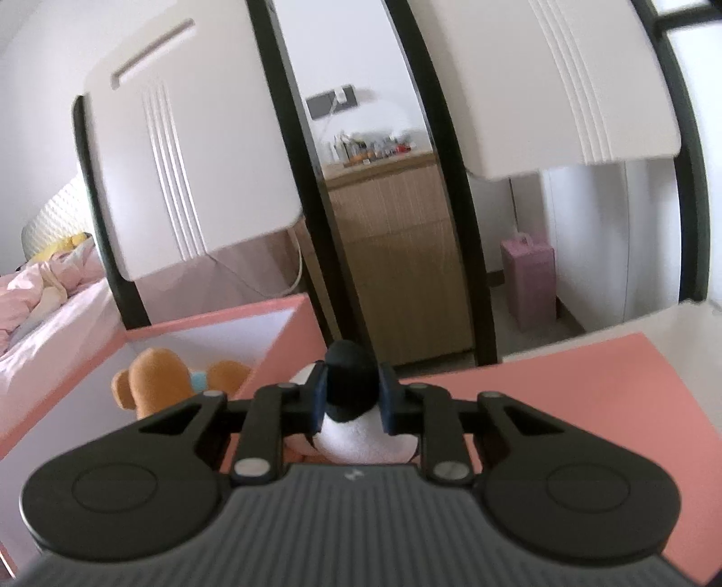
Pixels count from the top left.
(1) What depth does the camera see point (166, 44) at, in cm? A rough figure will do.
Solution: 29 cm
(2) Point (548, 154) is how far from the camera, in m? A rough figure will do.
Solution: 0.26 m
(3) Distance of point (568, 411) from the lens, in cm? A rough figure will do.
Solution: 19 cm
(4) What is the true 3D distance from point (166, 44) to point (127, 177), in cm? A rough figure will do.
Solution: 18 cm
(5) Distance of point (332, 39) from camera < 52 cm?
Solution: no
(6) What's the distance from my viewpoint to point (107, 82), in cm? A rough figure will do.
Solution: 31 cm
